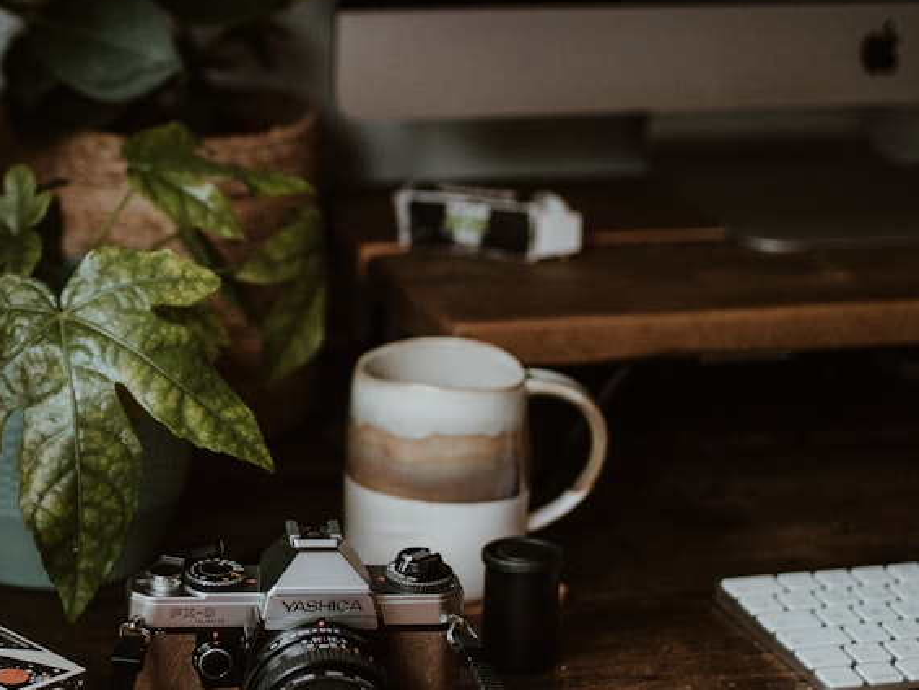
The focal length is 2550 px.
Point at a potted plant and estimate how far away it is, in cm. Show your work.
Pixel: (74, 366)
Edges: (15, 581), (142, 132)
Apparent size = sqrt((142 - 15)^2 + (581 - 132)^2) = 467 px
True size ≈ 19.5 cm
Distance from the camera = focal length * true size / apparent size = 2550 * 19.5 / 467 = 106.5 cm
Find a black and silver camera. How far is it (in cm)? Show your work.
Pixel: (298, 656)
Edges: (148, 650), (457, 666)
Apparent size = sqrt((457 - 148)^2 + (666 - 650)^2) = 309 px
True size ≈ 12.7 cm
Distance from the camera = focal length * true size / apparent size = 2550 * 12.7 / 309 = 104.8 cm
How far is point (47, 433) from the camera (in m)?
1.053
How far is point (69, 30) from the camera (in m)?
1.273
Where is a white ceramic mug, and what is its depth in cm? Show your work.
Pixel: (452, 451)
Edges: (345, 506), (576, 383)
Apparent size = sqrt((576 - 345)^2 + (506 - 383)^2) = 262 px
True size ≈ 11.9 cm
Distance from the camera = focal length * true size / apparent size = 2550 * 11.9 / 262 = 115.8 cm
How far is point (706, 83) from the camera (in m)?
1.380
